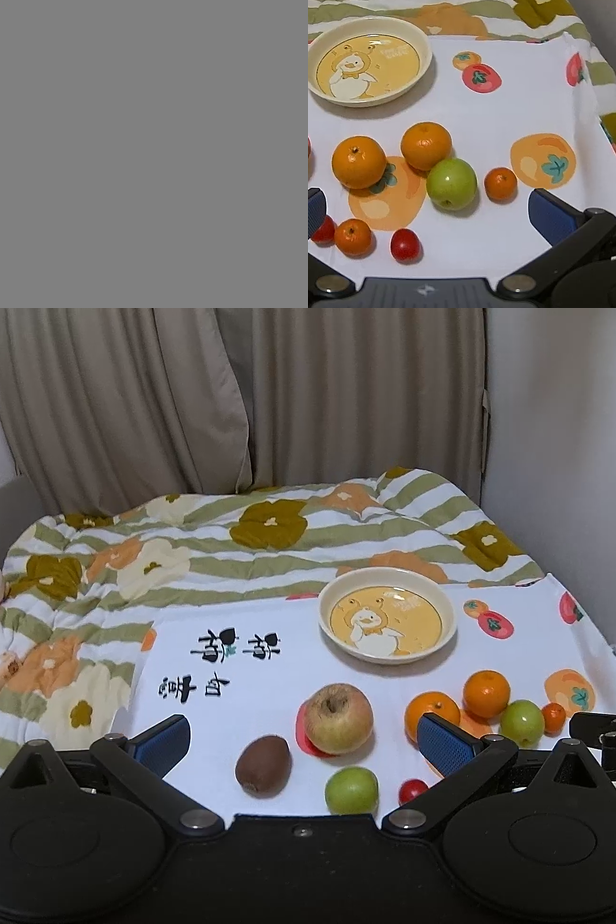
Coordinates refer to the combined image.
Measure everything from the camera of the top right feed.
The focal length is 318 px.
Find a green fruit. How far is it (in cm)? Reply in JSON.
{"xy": [452, 183], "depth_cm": 31.4}
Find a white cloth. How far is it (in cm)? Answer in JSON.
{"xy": [505, 118], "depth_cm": 42.2}
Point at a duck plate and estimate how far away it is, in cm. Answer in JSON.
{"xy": [368, 63], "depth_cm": 49.0}
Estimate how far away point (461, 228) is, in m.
0.327
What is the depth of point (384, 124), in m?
0.420
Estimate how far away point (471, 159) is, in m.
0.384
